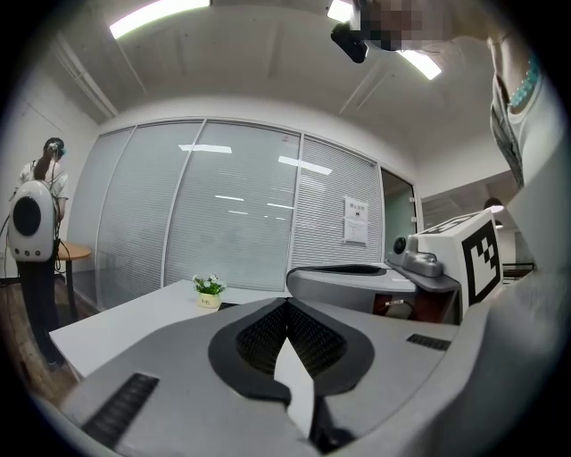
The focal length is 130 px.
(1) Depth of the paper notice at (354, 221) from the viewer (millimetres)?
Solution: ~1348 millimetres
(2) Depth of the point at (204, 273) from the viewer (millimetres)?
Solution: ~1019 millimetres
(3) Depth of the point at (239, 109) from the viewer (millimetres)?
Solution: ~1264 millimetres
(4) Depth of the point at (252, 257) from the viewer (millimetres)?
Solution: ~1117 millimetres
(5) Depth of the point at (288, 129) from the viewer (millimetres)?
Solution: ~1317 millimetres
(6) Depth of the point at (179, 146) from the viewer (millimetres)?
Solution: ~1075 millimetres
